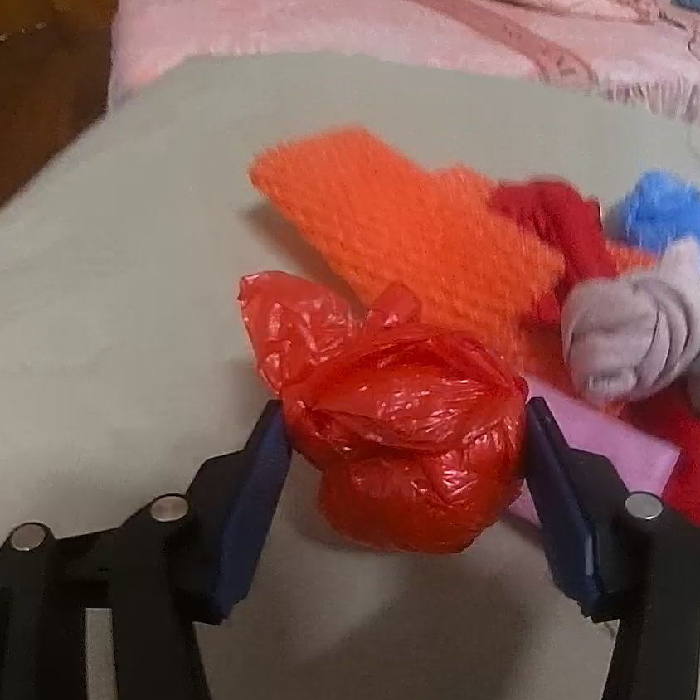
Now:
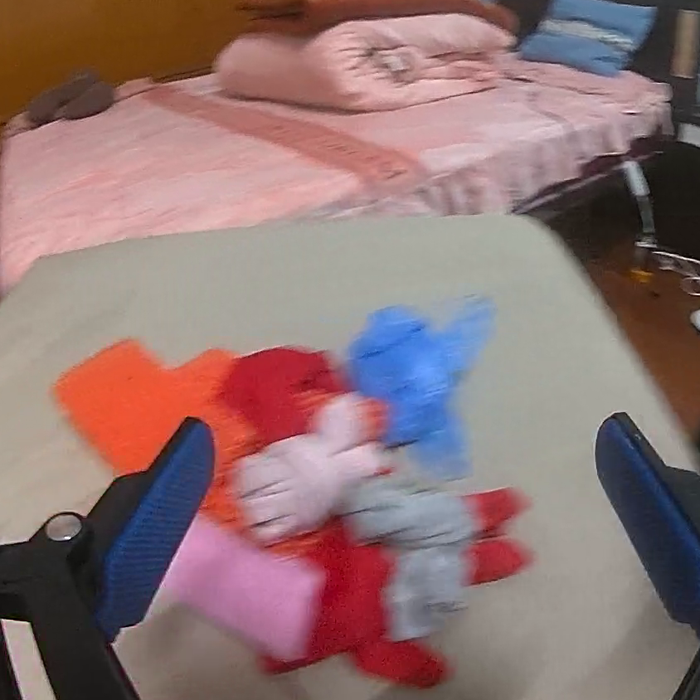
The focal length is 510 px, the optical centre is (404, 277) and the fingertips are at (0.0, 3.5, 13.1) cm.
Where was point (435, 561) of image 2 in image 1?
out of view
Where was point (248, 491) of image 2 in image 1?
[612, 321]
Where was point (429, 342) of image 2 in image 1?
out of view
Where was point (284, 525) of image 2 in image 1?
[639, 378]
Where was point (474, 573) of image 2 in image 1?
out of view
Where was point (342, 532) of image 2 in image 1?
[689, 401]
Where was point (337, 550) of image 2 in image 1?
[684, 421]
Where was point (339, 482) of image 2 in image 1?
out of view
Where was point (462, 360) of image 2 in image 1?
out of view
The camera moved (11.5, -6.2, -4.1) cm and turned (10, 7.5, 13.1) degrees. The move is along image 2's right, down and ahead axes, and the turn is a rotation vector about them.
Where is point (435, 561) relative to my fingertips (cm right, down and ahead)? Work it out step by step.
Same point in image 1: out of view, so can't triangulate
Estimated depth ~ 18.4 cm
Right of the camera ~ 1.2 cm
Down from the camera ~ 11.5 cm
Offset = (right, down, depth) - fingertips = (1.2, 11.5, 18.4) - (0.0, 3.5, 13.1) = (1.2, 8.0, 5.3) cm
Is that point where the fingertips would close? no
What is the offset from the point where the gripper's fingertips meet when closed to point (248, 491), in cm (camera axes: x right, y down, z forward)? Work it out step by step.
Same point in image 1: (612, 321)
Lens distortion: too large to triangulate
Estimated depth ~ 19.3 cm
Right of the camera ~ -6.5 cm
Down from the camera ~ 9.0 cm
Offset = (right, down, depth) - fingertips = (-6.5, 9.0, 19.3) - (0.0, 3.5, 13.1) = (-6.5, 5.5, 6.2) cm
Is that point where the fingertips would close? no
